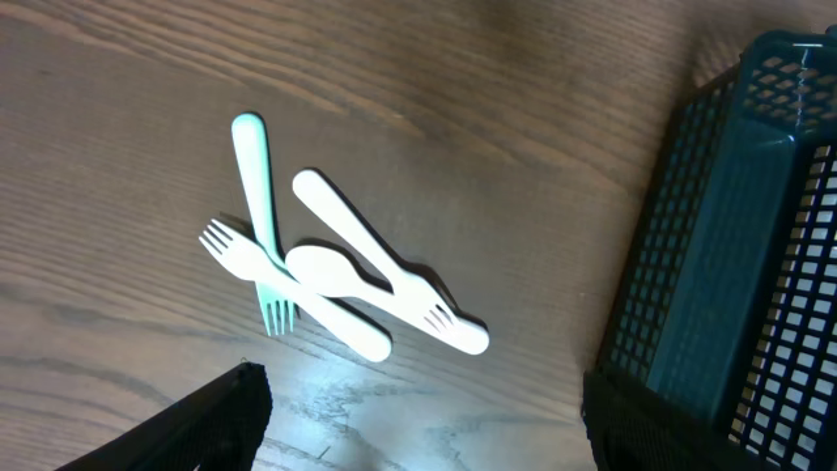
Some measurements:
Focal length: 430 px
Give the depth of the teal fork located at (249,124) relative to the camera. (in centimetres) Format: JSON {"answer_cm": 30.4}
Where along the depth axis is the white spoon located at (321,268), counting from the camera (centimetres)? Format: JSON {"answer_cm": 30.7}
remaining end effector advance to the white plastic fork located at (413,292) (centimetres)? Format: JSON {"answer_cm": 18.4}
